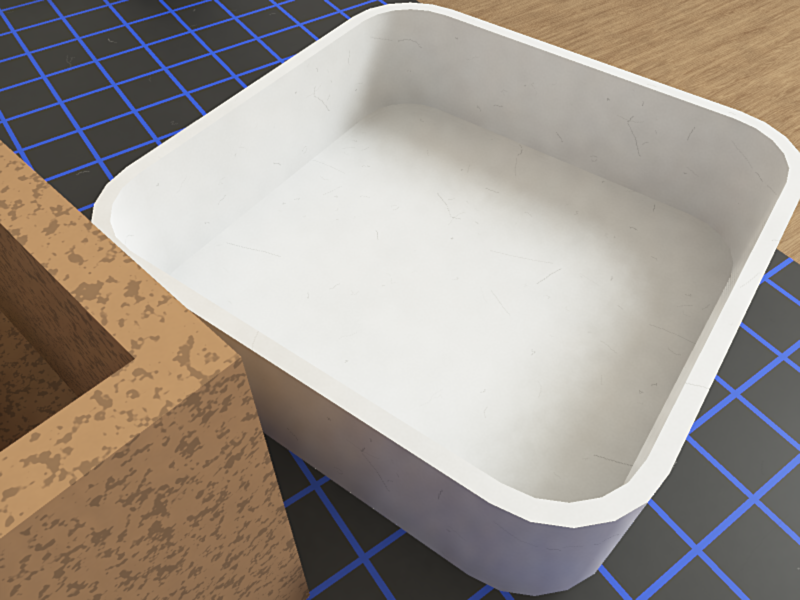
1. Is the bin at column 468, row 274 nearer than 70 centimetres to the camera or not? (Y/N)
Y
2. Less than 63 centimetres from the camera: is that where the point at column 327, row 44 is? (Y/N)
Y
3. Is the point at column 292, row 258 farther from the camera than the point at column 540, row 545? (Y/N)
Y
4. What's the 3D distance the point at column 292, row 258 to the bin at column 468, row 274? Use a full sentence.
The estimated distance from the bin at column 468, row 274 to the point at column 292, row 258 is 7.1 centimetres.
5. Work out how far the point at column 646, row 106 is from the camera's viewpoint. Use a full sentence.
The range from the camera to the point at column 646, row 106 is 27.3 centimetres.
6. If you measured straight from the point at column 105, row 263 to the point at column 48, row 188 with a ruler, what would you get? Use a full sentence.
From the point at column 105, row 263 to the point at column 48, row 188 it is 2.4 centimetres.
